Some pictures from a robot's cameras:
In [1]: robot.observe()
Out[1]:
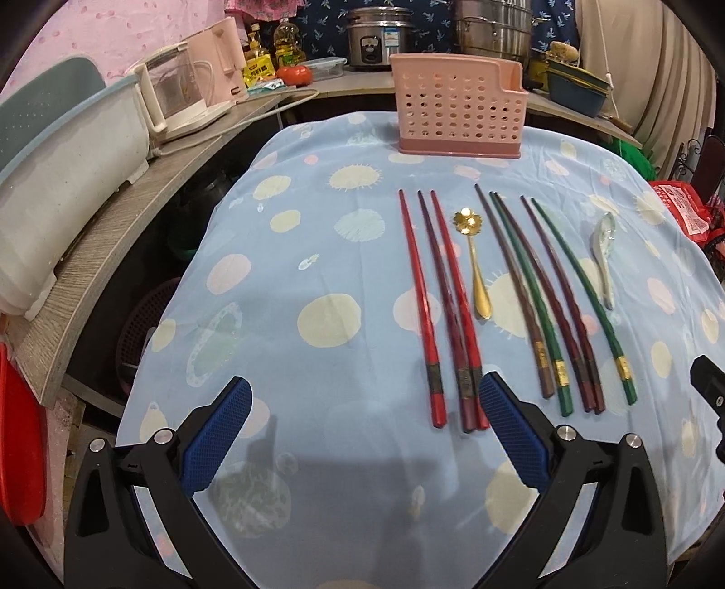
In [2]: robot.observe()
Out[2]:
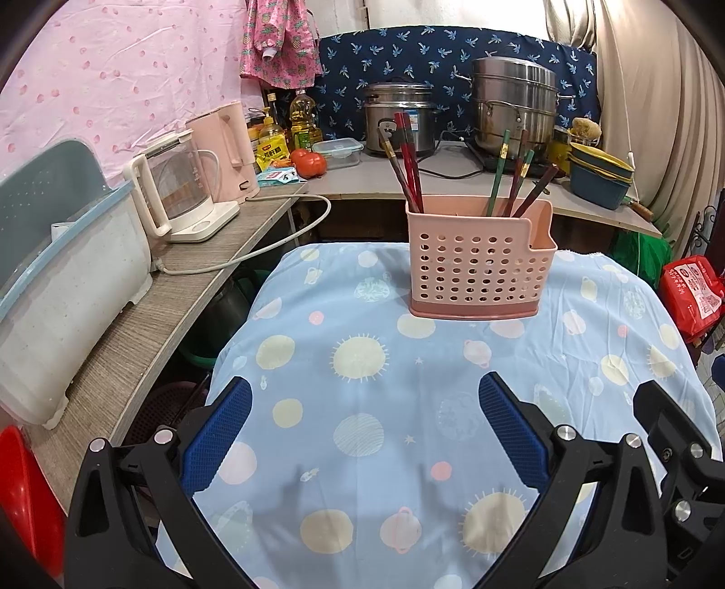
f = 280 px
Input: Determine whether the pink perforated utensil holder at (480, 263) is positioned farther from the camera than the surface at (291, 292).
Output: No.
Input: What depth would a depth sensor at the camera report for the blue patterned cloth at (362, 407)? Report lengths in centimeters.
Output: 27.4 centimetres.
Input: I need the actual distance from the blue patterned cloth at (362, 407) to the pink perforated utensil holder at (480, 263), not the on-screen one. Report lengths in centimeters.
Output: 20.6 centimetres.
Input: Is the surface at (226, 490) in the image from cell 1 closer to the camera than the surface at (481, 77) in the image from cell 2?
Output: Yes.
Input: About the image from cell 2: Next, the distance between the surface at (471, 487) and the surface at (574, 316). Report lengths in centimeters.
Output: 28.3 centimetres.
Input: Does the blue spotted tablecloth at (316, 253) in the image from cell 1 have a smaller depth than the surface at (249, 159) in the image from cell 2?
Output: Yes.
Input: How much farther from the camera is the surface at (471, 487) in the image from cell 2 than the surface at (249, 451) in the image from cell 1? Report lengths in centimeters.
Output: 5.2 centimetres.
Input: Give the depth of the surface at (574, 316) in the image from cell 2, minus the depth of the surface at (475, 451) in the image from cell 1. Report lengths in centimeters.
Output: 18.6 centimetres.
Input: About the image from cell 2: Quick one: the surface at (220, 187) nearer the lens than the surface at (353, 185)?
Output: Yes.
